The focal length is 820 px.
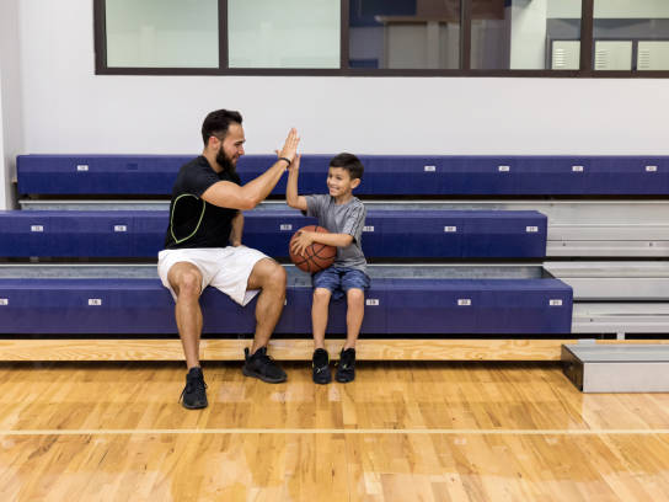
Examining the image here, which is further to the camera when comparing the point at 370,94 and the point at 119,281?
the point at 370,94

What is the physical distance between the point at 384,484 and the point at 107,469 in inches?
33.1

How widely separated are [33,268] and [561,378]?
2.52m

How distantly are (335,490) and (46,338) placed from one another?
1.84m

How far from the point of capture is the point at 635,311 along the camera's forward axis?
12.6 feet

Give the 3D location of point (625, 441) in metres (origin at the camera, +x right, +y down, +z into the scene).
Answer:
(0.97, 0.64, 2.73)

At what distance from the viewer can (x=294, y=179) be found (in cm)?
348

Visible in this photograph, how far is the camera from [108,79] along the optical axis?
4.82 m

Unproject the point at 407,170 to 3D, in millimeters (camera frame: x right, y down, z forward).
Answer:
(399, -440, 4475)

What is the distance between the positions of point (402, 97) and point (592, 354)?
207cm

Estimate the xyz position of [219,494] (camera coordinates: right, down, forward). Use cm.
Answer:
(-33, 69, 234)

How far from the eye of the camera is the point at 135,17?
194 inches

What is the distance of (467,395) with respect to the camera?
3.22m

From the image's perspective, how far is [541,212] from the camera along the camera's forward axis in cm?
458

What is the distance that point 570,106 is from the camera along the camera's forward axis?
4.85 m

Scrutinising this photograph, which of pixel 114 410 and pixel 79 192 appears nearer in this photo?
pixel 114 410

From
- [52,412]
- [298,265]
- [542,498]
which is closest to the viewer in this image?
[542,498]

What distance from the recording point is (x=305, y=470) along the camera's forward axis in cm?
250

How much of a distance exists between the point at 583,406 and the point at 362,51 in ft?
9.44

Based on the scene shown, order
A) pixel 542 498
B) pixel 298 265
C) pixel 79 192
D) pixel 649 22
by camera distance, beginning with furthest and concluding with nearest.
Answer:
pixel 649 22
pixel 79 192
pixel 298 265
pixel 542 498

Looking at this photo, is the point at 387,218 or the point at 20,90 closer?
the point at 387,218

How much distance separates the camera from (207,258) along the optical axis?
11.2 feet

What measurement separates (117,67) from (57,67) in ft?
1.11
